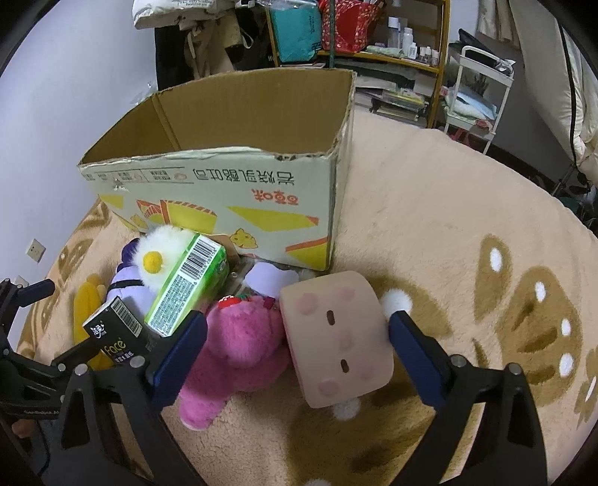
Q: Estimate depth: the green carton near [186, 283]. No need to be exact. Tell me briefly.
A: Roughly 6 inches.
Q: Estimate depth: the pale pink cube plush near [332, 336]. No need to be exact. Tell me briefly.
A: Roughly 4 inches.
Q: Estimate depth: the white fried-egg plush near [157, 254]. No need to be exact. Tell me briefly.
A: Roughly 6 inches.
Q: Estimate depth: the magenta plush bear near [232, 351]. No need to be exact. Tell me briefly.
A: Roughly 5 inches.
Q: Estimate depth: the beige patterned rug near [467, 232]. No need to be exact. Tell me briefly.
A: Roughly 8 inches.
